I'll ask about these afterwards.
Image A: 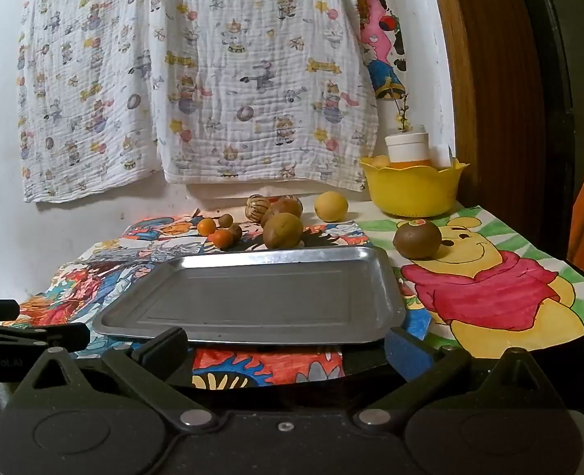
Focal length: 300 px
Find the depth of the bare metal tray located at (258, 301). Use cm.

Looks like 30.8 cm.

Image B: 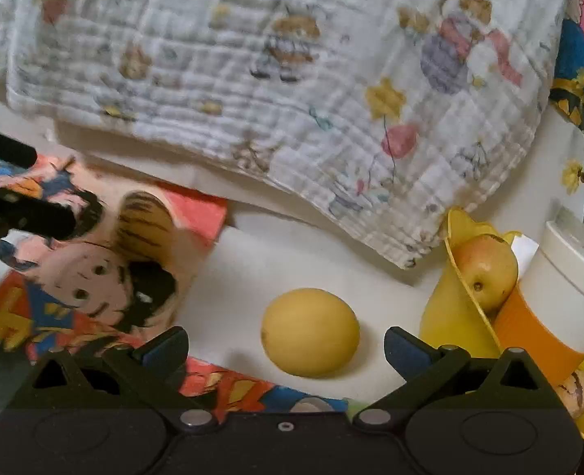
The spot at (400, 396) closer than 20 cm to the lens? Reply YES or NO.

YES

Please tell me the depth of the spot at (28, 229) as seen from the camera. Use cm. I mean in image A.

I'd estimate 70.4 cm.

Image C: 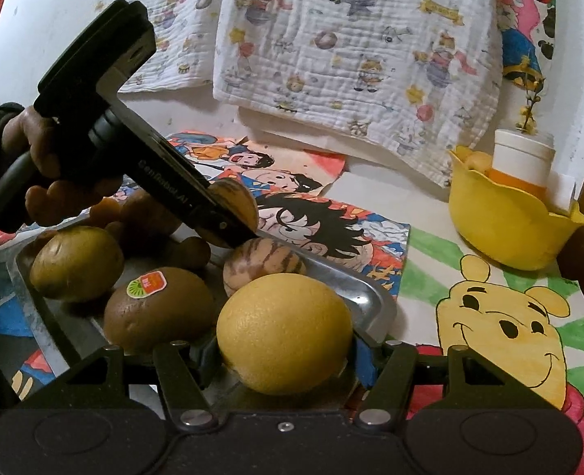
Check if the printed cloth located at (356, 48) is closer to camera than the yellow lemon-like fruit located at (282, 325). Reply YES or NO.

NO

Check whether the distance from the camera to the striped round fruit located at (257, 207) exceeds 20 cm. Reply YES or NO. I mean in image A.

YES

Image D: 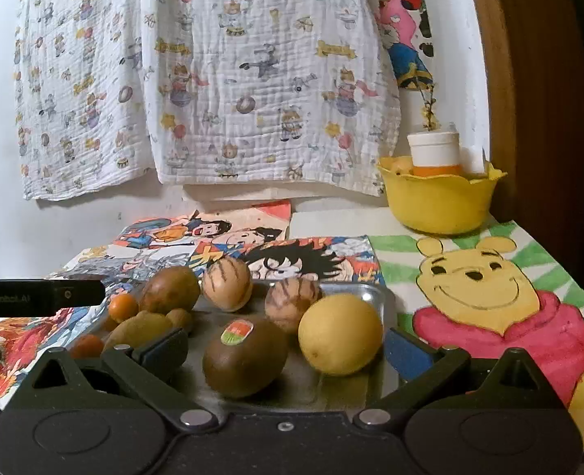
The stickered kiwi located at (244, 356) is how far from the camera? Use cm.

The depth is 17.4 cm.

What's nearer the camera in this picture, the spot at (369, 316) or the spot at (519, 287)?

The spot at (369, 316) is in front.

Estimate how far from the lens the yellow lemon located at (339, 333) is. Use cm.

Estimated at 18.3 cm.

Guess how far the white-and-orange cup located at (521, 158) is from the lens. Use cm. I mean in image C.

26.1 cm.

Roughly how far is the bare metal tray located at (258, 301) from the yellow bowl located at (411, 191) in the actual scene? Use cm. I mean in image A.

Somewhere around 32.5 cm.

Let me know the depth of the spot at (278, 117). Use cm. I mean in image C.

About 50.2 cm.

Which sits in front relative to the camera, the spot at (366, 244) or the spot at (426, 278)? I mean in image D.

It looks like the spot at (426, 278) is nearer.

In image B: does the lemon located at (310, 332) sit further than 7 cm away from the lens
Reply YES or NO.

YES

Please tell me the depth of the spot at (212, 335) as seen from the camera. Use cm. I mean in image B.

It's about 19.1 cm away.

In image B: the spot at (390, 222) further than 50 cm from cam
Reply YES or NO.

NO

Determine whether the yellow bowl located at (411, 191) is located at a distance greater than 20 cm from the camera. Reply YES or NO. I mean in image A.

YES

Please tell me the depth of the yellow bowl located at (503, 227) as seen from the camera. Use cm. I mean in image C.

27.1 cm from the camera.

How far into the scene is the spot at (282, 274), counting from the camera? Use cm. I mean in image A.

36.5 cm or so.

